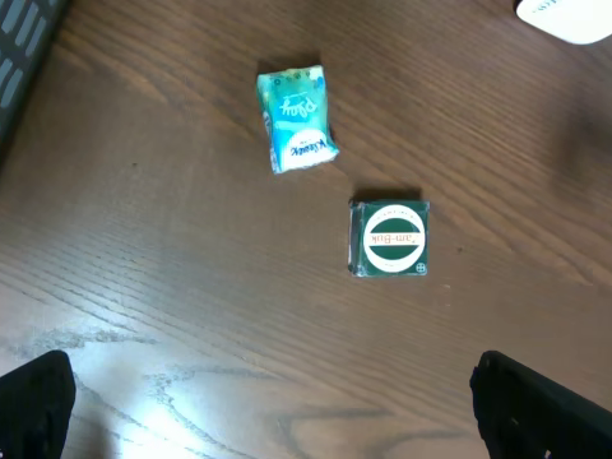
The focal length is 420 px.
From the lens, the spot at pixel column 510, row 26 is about 15.7 inches away.
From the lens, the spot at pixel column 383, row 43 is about 14.4 inches away.
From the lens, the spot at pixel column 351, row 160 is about 14.4 inches away.
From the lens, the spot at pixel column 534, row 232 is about 16.5 inches away.
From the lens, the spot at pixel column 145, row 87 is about 12.5 inches away.
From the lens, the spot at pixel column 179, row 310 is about 13.1 inches away.
